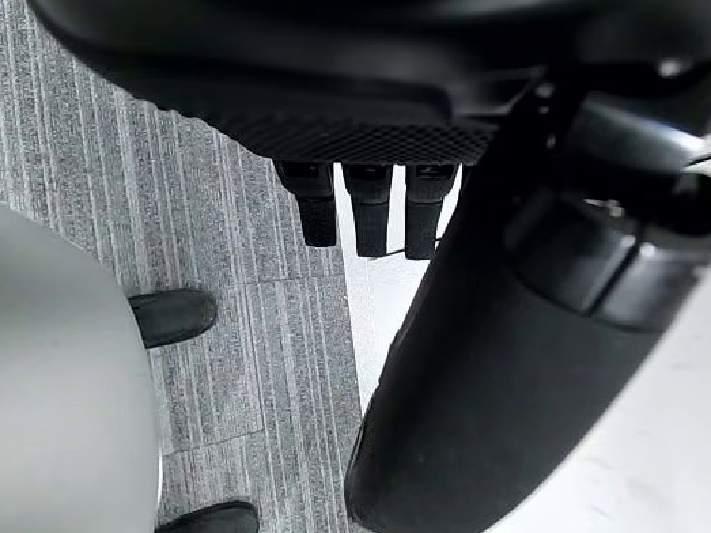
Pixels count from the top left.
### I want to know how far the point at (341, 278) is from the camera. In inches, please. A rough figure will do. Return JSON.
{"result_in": 26}

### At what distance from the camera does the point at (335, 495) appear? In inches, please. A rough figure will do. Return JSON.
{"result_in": 24}

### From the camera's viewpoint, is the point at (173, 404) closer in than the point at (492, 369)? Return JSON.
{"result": false}

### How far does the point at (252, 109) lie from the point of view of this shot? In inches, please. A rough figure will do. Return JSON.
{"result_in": 3}

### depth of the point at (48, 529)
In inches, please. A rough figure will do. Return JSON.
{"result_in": 4}

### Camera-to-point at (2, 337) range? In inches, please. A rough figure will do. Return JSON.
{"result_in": 5}

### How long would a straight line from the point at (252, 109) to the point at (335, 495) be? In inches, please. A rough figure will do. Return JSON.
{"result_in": 26}

